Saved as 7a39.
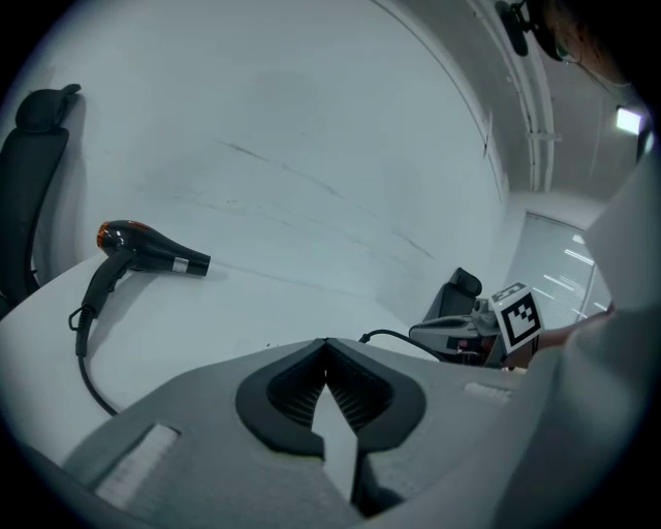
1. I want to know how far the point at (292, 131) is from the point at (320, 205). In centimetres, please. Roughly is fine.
around 22 cm
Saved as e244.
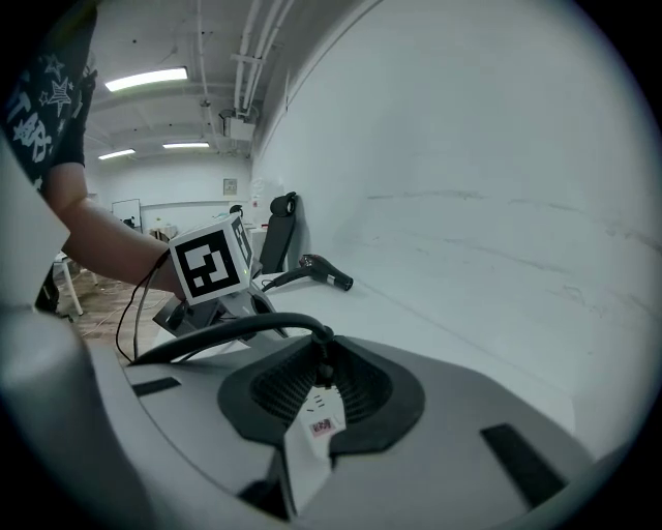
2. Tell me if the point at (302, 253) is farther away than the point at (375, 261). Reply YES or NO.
YES
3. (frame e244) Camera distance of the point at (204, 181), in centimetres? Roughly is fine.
around 358 cm
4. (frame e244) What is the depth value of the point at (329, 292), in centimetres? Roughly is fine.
around 49 cm
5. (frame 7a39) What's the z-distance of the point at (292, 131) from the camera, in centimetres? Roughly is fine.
around 34 cm
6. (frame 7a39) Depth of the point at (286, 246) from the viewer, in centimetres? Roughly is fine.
around 45 cm
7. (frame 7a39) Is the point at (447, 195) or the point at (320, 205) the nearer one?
the point at (320, 205)
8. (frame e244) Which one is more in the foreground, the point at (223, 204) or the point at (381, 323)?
the point at (381, 323)
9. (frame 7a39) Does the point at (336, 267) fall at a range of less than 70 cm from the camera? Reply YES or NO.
YES
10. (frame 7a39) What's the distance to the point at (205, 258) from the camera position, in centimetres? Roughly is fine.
around 28 cm
